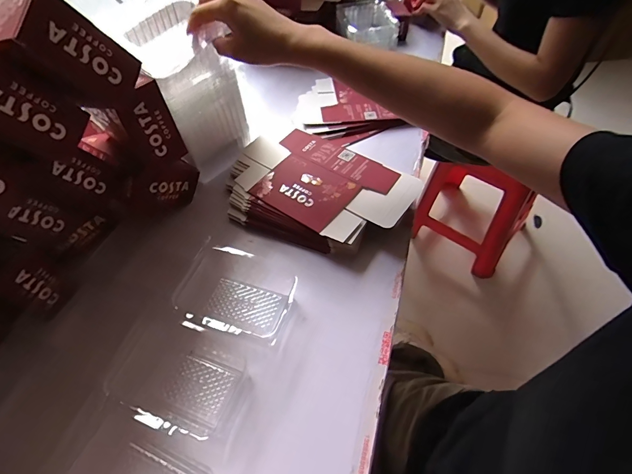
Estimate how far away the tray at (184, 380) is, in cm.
35.5
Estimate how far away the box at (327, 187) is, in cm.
46.4
